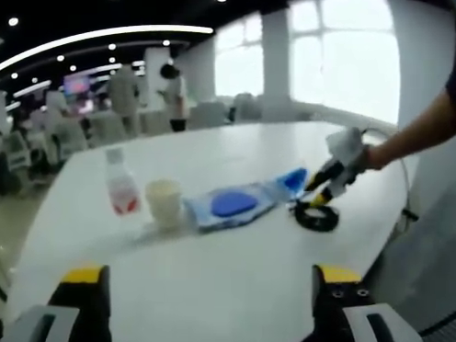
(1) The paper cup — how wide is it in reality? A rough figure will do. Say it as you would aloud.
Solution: fifty-seven millimetres
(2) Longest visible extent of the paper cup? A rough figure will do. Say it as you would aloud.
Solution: ninety-four millimetres
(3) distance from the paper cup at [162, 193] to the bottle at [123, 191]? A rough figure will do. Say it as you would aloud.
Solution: seventy millimetres
